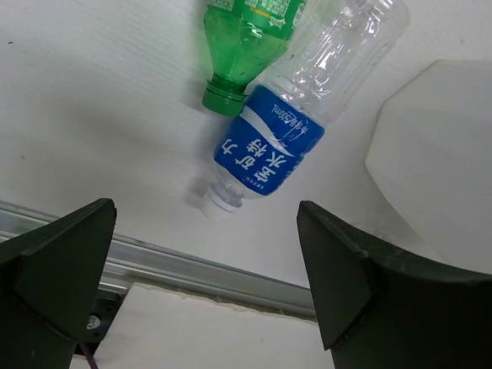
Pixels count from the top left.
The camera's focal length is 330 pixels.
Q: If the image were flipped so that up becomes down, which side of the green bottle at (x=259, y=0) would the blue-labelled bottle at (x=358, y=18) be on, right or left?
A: right
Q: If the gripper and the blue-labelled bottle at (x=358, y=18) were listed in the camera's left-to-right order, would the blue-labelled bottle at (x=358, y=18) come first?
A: no
